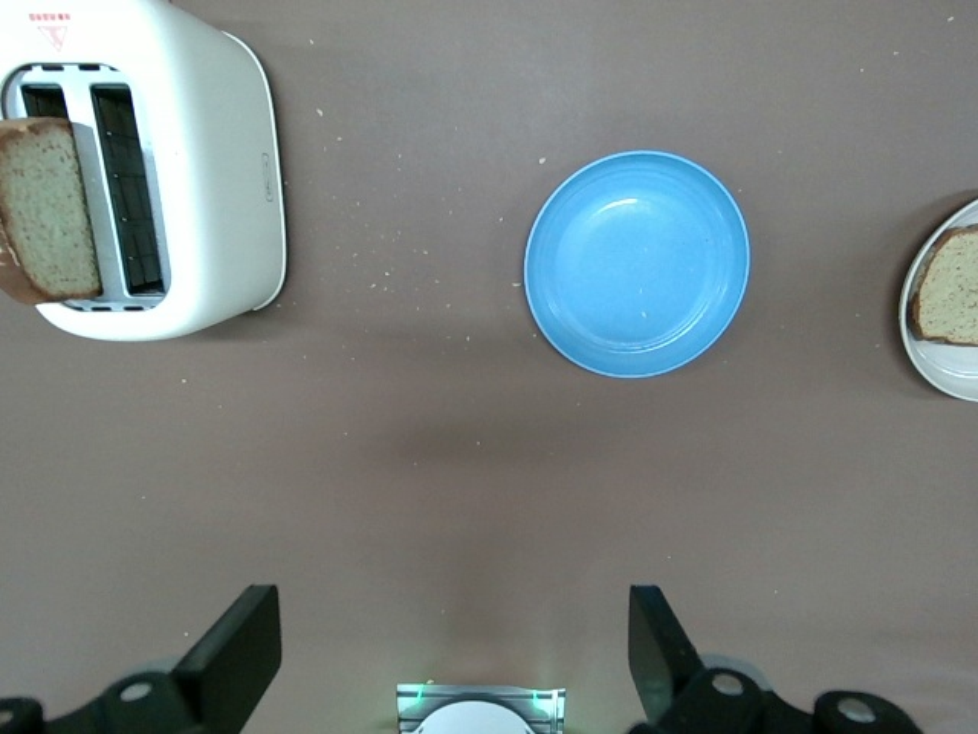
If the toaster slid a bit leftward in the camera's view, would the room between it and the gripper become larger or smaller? Larger
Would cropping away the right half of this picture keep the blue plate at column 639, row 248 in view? No
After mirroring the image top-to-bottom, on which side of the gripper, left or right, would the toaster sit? Left
